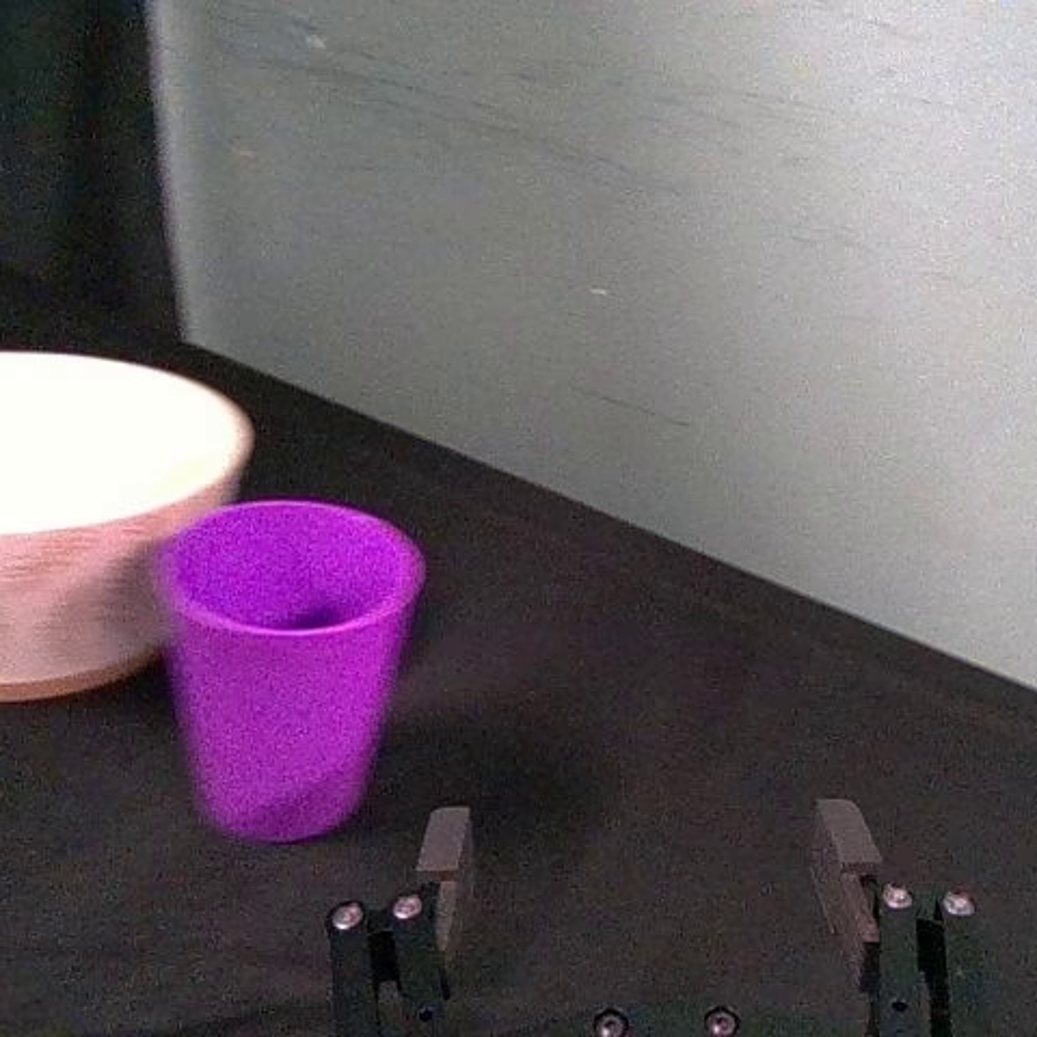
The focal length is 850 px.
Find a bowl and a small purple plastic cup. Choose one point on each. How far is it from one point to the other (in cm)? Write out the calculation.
Bowl: pixel (46, 465), depth ≈ 32.6 cm
Small purple plastic cup: pixel (290, 595), depth ≈ 25.8 cm
Gap in the image plane ≈ 12.6 cm
Depth gap = 32.6 - 25.8 = 6.8 cm
Total distance = √(gap in the image plane² + depth gap²) = √(12.6² + 6.8²) = 14.3 cm
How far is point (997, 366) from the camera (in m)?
0.64
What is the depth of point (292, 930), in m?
0.23
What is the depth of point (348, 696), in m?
0.22
